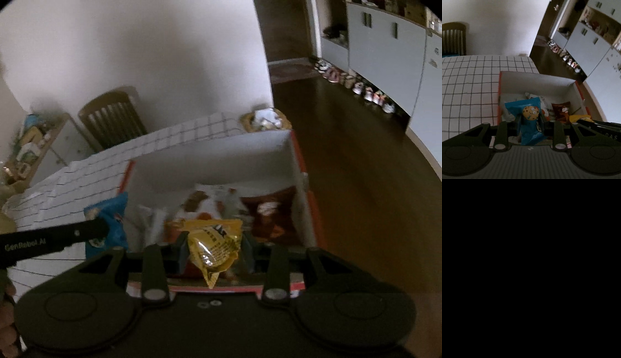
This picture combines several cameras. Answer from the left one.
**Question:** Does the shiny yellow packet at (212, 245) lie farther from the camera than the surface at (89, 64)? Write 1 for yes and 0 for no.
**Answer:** 0

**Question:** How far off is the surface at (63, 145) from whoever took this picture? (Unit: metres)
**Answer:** ~1.008 metres

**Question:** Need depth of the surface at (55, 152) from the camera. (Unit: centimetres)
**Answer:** ~93.4 centimetres

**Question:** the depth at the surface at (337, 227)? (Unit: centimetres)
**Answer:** ~99.5 centimetres

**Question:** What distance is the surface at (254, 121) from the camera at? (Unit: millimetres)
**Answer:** ~1223 millimetres

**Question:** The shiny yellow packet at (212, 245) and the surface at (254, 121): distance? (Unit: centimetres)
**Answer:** ~120.8 centimetres

